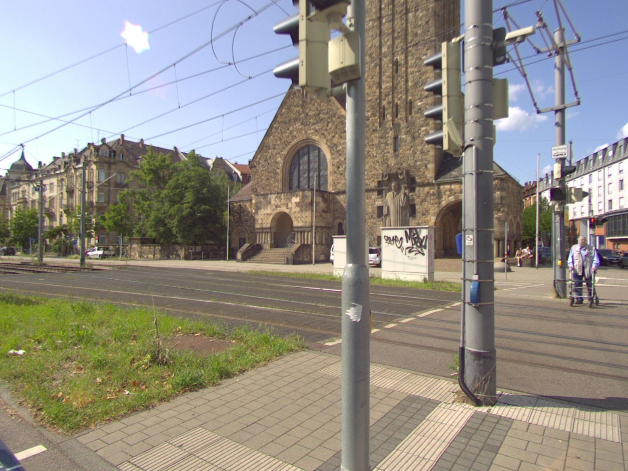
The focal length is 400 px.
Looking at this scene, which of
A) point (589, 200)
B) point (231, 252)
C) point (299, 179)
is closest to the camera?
point (299, 179)

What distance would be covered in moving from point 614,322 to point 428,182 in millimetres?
27396

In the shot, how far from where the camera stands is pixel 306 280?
1686 centimetres

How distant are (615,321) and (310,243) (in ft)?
98.9

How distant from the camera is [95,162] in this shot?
6989 cm

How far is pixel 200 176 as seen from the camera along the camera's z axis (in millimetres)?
47499

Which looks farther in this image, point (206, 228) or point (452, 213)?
point (206, 228)

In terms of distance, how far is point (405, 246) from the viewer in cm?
1547

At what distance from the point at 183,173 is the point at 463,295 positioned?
40330mm

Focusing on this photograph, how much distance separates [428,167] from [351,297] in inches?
1007

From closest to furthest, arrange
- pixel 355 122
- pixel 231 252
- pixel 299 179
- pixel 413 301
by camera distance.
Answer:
pixel 355 122 → pixel 413 301 → pixel 299 179 → pixel 231 252

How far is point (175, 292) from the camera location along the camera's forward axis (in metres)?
12.2

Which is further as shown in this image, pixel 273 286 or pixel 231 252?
pixel 231 252

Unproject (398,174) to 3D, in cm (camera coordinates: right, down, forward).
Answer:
(739, -517, 3540)

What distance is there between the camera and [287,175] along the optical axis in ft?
147

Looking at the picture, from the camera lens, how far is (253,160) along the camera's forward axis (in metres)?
47.0

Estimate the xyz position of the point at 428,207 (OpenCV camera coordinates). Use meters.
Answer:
(9.63, -2.30, 34.30)

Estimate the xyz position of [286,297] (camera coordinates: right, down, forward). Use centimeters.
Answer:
(-79, 170, 1125)

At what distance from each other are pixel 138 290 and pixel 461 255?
3306 centimetres

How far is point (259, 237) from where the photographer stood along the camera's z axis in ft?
136

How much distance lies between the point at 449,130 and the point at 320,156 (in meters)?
38.8

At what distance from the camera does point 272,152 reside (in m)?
45.2
